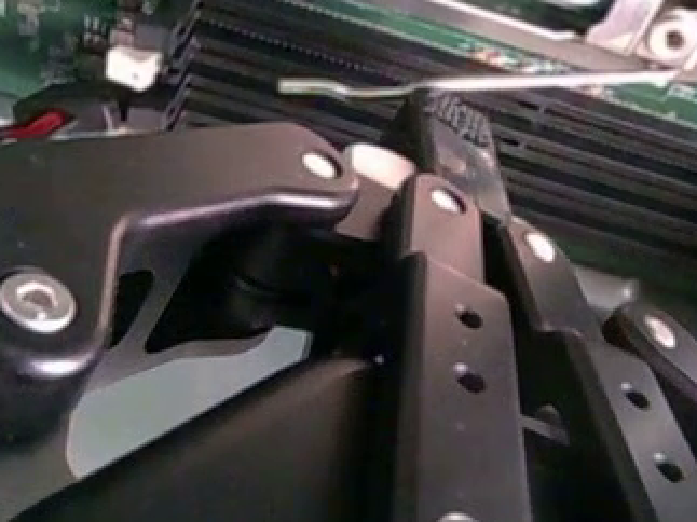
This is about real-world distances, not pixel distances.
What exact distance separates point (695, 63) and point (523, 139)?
0.036m

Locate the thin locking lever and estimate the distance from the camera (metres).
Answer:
(536, 78), 0.163 metres

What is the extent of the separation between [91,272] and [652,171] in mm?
132

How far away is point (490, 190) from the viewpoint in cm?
13.3

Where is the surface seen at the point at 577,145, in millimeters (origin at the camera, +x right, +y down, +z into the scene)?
(47, -24, 174)

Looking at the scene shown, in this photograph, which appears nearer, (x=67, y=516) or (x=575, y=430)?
(x=67, y=516)

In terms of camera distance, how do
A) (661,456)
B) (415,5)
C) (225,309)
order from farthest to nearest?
(415,5)
(225,309)
(661,456)

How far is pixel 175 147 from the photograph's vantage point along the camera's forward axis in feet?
0.334

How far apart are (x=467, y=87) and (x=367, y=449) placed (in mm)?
102

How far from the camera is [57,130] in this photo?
0.168 meters

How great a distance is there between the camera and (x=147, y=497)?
66 mm

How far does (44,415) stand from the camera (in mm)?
72

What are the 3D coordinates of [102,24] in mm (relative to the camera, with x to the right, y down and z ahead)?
(-51, -49, 175)

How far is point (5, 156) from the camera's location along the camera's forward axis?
0.087 m

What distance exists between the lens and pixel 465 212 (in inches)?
4.74

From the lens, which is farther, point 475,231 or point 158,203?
point 475,231

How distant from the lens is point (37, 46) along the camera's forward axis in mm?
182
